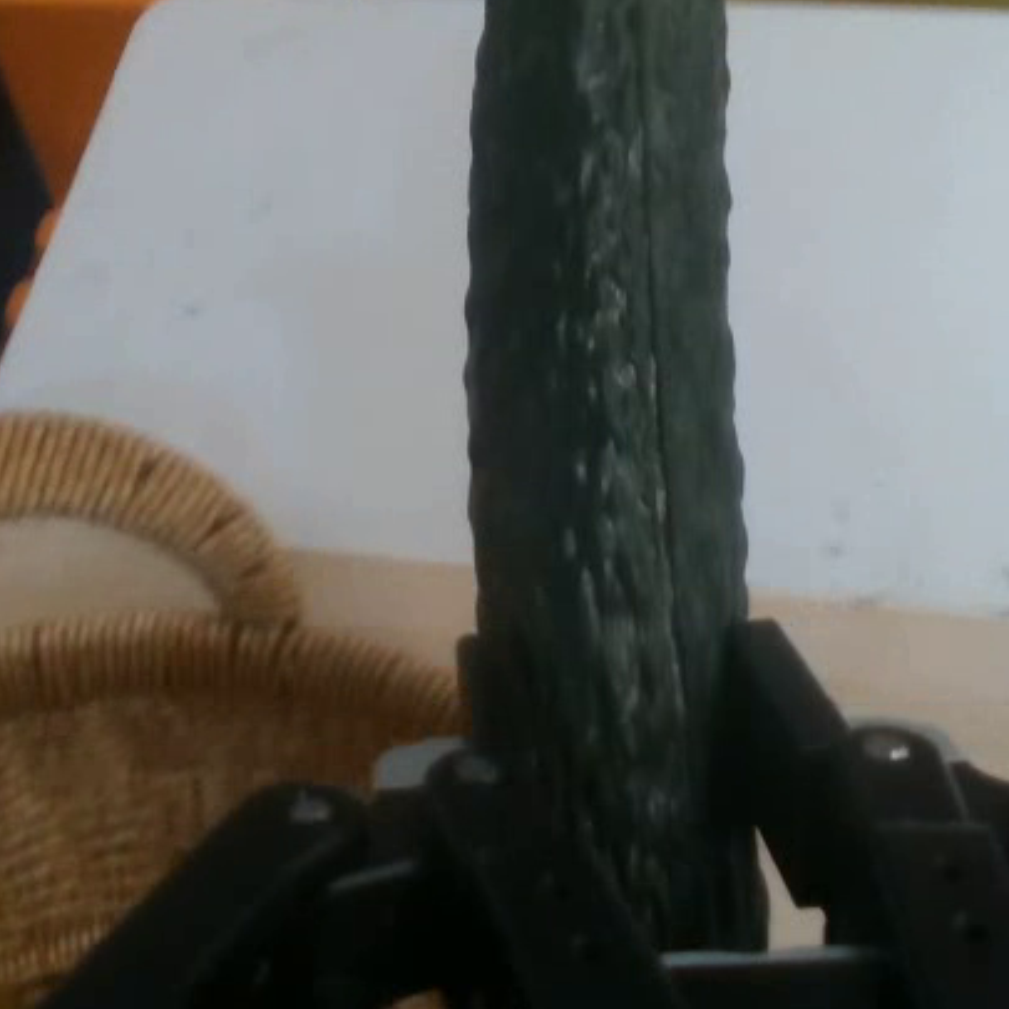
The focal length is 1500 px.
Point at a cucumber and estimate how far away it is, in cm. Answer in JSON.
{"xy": [602, 393], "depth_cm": 15.7}
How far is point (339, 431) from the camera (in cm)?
44.7
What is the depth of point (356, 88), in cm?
53.6
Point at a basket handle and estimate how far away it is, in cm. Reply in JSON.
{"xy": [16, 505], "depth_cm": 28.9}
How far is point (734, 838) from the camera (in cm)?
16.2
